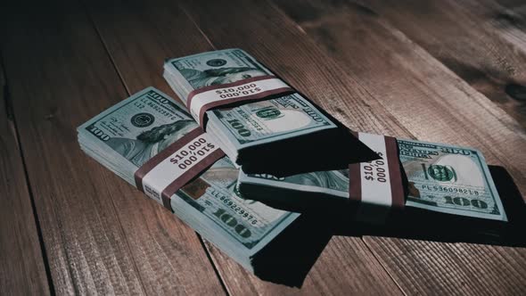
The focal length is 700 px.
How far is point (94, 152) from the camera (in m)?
0.43
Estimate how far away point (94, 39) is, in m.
0.53
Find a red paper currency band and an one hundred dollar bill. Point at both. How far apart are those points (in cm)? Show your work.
Red paper currency band: at (234, 94), depth ≈ 43.3 cm
One hundred dollar bill: at (423, 175), depth ≈ 40.4 cm
Offset in the image plane ≈ 12.2 cm
Depth offset = 43.3 - 40.4 = 2.9 cm
Total distance = √(offset in the image plane² + depth offset²) = √(12.2² + 2.9²) = 12.5 cm
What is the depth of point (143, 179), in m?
0.40
